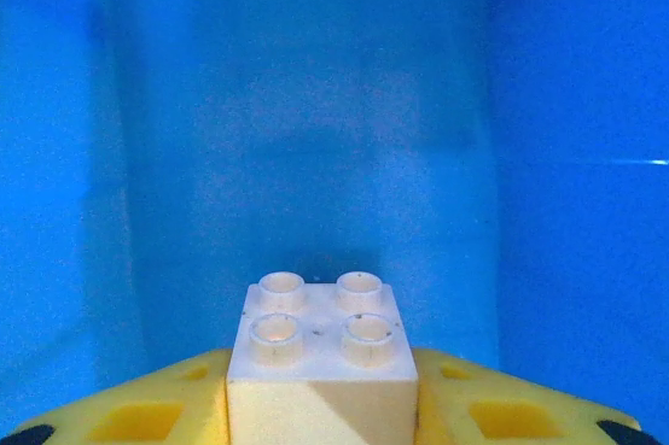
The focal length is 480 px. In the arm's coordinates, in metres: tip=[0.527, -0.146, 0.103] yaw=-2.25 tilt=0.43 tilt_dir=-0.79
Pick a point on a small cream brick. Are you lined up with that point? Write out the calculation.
Small cream brick: at (323, 380)
Going straight down, the gripper lands at: (321, 374)
Offset right in the picture: about -0.001 m
Offset up in the picture: about 0.004 m
Picture right, in the arm's axes = (cos(yaw), sin(yaw)) = (cos(-2.25), sin(-2.25)) = (-0.628, -0.778)
Picture up, in the arm's axes = (-sin(yaw), cos(yaw)) = (0.778, -0.628)
Move = offset right * picture right + offset up * picture up = -0.001 * (-0.628, -0.778) + 0.004 * (0.778, -0.628) = (0.004, -0.002) m
Goal = tip + move = (0.527, -0.146) + (0.004, -0.002) = (0.531, -0.148) m
Length of the move = sqrt(0.004^2 + (-0.002)^2) = 0.004 m
Lined up (within 0.02 m)? 0.004 < 0.02, so yes
